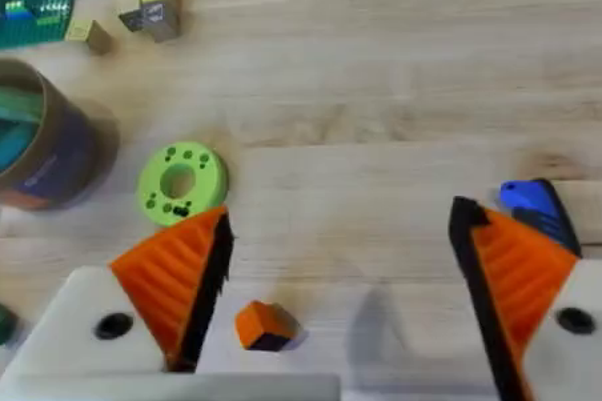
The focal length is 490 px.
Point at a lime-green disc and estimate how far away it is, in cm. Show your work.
Pixel: (184, 173)
Edge pixels: (137, 198), (223, 163)
Apparent size = sqrt((223 - 137)^2 + (198 - 163)^2) = 93 px
True size ≈ 9.5 cm
Distance = focal length * true size / apparent size = 490 * 9.5 / 93 = 50.1 cm
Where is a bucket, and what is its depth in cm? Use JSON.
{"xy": [48, 175], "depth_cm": 47.9}
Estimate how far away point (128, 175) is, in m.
0.532
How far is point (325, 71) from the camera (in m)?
0.534
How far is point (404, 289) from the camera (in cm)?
43.8
